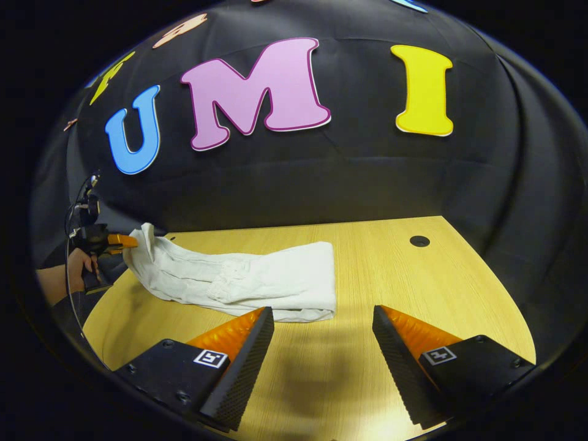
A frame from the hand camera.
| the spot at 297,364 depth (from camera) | 222mm |
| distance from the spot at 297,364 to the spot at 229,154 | 531mm |
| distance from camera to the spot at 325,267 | 371mm |
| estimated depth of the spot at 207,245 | 625mm |
